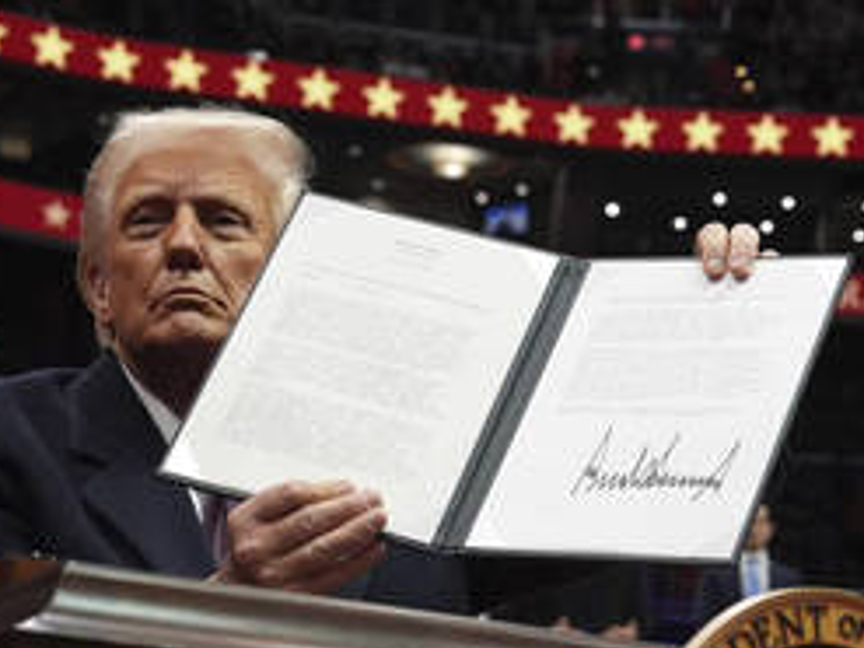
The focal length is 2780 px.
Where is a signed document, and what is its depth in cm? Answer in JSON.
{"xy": [512, 390], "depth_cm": 206.3}
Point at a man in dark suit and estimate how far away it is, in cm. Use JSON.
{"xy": [138, 397], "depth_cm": 256.6}
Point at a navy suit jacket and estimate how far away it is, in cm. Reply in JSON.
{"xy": [57, 488], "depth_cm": 236.5}
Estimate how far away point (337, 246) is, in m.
2.07
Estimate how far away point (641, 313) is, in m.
2.09
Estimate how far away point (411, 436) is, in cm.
201.0
